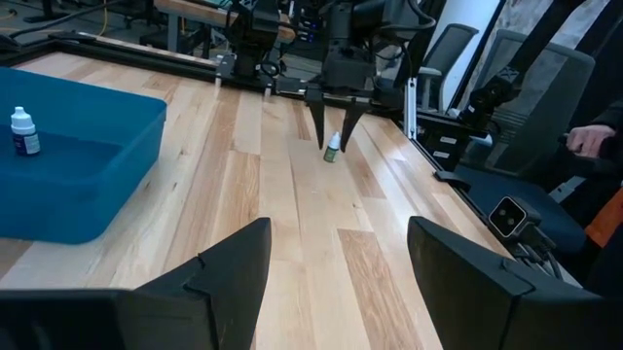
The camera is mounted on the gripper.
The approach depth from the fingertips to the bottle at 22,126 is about 0.212 m.
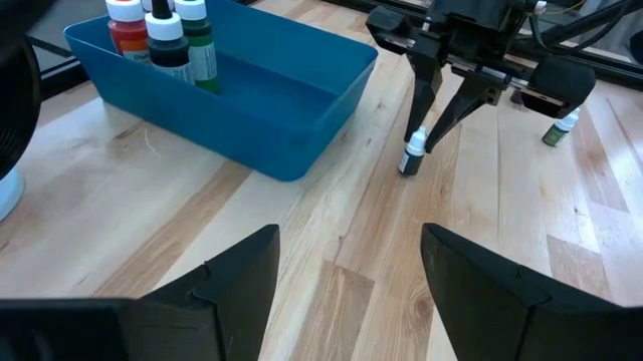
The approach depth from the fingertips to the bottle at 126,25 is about 0.214 m.
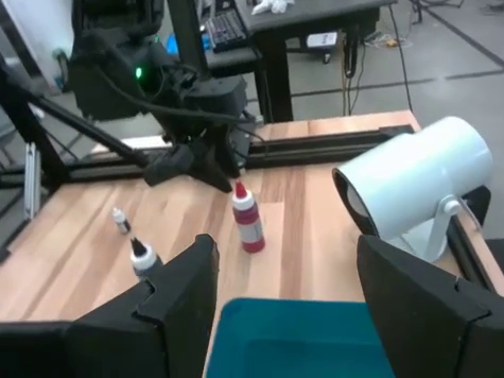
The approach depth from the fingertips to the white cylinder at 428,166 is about 0.258 m.
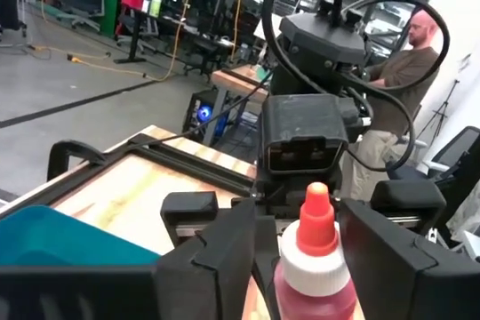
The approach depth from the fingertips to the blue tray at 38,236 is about 0.226 m.
